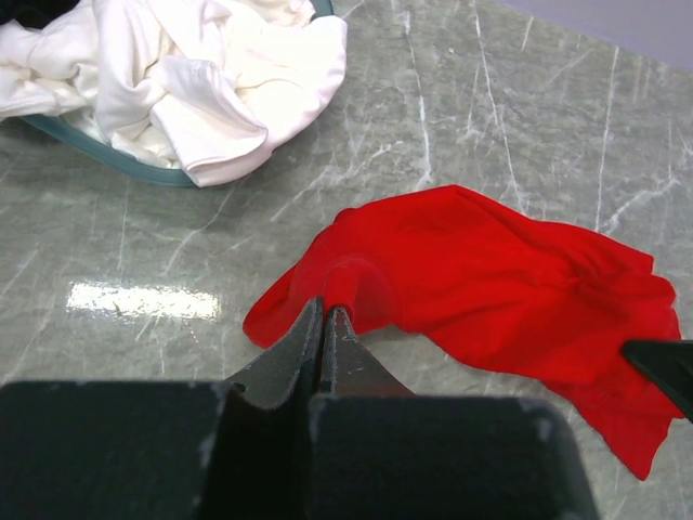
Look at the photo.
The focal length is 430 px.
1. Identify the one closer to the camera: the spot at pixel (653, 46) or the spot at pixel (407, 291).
The spot at pixel (407, 291)
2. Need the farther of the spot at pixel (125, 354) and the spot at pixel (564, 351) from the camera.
The spot at pixel (564, 351)
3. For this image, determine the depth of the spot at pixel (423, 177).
About 45.0 centimetres
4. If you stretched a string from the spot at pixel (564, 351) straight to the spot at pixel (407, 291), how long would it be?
About 17.5 centimetres
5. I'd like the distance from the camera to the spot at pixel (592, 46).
About 58.4 centimetres
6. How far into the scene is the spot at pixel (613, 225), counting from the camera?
About 52.3 centimetres
